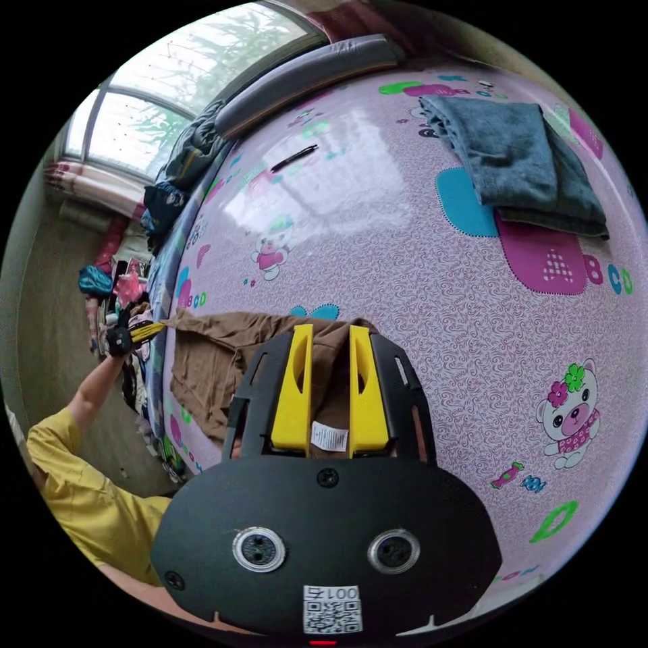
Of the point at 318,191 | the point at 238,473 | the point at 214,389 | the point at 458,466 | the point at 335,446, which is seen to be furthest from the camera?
the point at 214,389

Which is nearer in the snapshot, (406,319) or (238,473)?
(238,473)

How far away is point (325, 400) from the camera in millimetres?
267

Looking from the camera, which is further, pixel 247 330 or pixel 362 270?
pixel 247 330

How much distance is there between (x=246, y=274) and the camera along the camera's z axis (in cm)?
41.8

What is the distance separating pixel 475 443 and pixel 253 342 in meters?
0.381

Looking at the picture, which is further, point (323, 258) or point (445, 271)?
point (323, 258)

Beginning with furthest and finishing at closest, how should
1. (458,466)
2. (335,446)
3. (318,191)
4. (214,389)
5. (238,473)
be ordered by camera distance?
(214,389)
(318,191)
(335,446)
(458,466)
(238,473)

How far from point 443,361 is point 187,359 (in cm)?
70.8

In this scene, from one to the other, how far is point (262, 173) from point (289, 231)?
1.179 ft

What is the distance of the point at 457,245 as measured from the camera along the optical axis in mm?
199

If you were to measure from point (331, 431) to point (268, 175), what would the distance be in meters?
0.680

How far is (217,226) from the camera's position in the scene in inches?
22.64

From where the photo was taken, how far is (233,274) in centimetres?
44.8

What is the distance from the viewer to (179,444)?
61.0 centimetres

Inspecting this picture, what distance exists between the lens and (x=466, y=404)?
178 millimetres

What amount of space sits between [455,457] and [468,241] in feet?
0.903

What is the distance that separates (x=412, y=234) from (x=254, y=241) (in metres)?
0.366

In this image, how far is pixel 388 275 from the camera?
0.247m

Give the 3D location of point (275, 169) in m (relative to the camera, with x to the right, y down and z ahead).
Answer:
(-0.153, -0.485, 0.436)

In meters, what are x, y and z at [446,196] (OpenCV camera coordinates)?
(0.180, -0.199, 0.206)

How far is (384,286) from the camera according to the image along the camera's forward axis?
249 millimetres

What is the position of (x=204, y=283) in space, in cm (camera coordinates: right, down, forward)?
(-41.1, -15.8, 55.2)
